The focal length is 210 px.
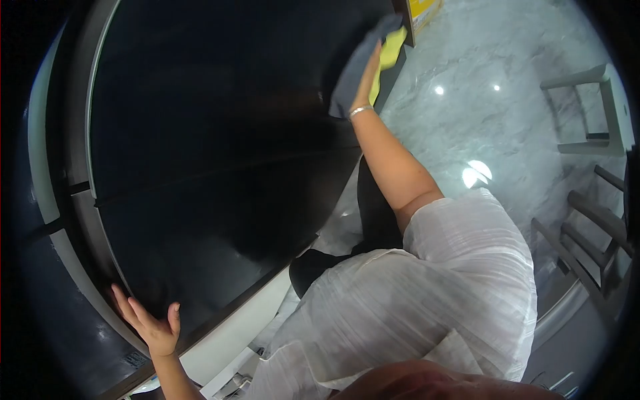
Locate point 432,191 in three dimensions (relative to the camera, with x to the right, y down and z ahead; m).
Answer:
(0.185, -0.010, 0.329)

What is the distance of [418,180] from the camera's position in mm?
336

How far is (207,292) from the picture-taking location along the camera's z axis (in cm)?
134.3

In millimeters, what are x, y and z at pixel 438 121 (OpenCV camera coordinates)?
(421, -290, 666)

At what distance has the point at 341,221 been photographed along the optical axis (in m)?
0.943

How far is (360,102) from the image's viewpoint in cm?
35.9

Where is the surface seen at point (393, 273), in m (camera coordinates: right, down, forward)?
(0.072, 0.084, 0.209)

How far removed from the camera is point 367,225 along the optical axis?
54.0 cm

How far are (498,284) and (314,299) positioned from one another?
232 mm

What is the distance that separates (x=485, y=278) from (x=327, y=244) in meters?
0.903

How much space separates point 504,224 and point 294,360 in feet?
1.003

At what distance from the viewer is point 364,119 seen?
367 mm

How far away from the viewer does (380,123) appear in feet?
1.181

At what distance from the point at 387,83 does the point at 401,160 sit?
0.498 metres

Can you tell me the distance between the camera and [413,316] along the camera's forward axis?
15.8cm

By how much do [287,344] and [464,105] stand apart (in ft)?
2.880

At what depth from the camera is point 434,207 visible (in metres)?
0.274

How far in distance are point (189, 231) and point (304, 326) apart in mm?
1308
